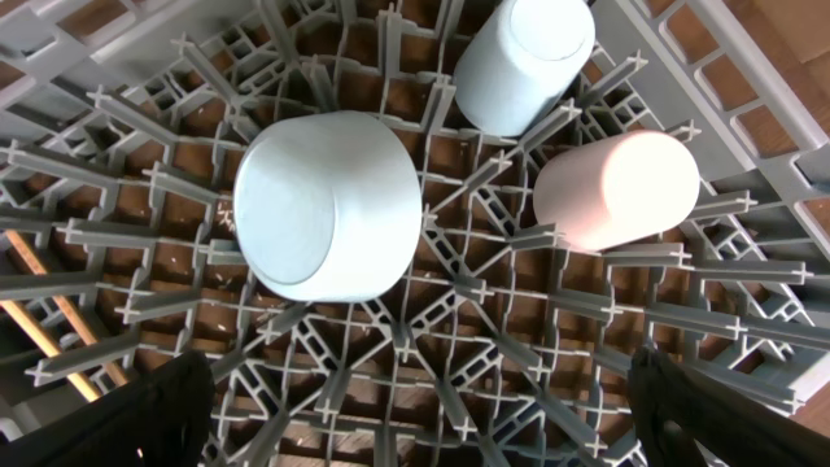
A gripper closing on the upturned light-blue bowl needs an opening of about 11.0 centimetres.
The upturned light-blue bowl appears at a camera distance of 20.5 centimetres.
